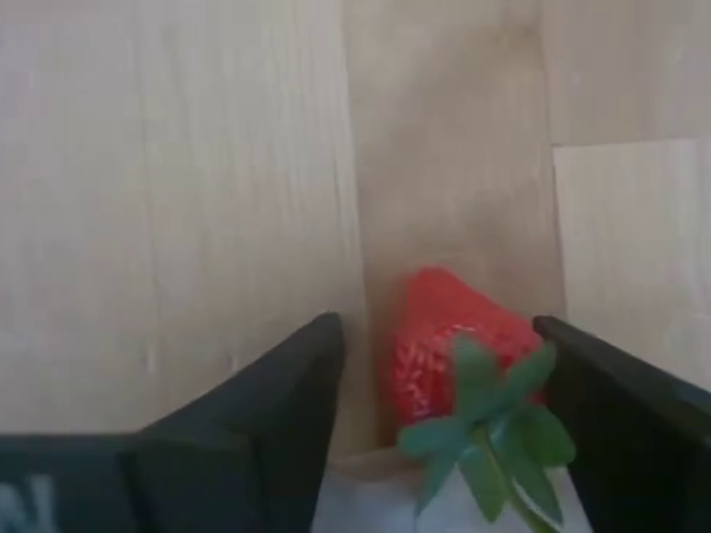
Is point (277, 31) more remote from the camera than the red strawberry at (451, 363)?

yep

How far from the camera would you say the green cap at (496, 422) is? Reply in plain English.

From the lens, the green cap at (496, 422) is about 8.1cm away.

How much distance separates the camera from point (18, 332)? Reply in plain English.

The depth of point (18, 332) is 10.3cm.

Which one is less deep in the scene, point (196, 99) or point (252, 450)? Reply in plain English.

Between point (252, 450) and point (196, 99), the nearer to the camera turns out to be point (252, 450).

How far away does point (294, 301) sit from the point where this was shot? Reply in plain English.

The z-distance from the camera to point (294, 301) is 10.7cm.

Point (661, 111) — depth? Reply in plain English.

Point (661, 111) has a depth from the camera of 11.5cm.

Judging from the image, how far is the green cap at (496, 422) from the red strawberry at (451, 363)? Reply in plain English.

Going straight from the green cap at (496, 422) to the red strawberry at (451, 363) covers 1.3cm.

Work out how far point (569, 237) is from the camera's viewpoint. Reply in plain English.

The camera depth at point (569, 237) is 11.3cm.

